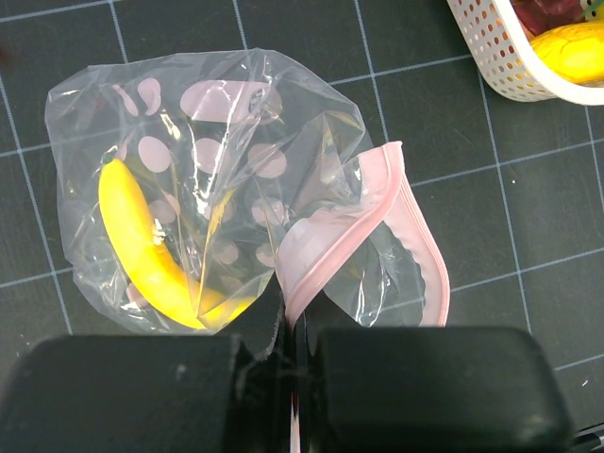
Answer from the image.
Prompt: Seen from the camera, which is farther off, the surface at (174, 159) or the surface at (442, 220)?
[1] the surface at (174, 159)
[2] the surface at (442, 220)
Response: [2] the surface at (442, 220)

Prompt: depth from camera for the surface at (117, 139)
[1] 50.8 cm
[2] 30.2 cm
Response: [2] 30.2 cm

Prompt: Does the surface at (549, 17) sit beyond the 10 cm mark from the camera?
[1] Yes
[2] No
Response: [1] Yes

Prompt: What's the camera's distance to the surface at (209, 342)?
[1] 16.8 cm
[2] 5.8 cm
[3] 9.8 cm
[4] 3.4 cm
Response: [4] 3.4 cm

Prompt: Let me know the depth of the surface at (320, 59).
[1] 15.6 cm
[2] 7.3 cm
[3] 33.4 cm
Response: [3] 33.4 cm

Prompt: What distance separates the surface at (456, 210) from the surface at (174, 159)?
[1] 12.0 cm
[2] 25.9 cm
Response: [2] 25.9 cm

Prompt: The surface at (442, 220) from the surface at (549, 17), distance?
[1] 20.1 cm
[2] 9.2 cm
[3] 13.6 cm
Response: [1] 20.1 cm

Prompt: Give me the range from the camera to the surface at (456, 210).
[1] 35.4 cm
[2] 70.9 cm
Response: [1] 35.4 cm

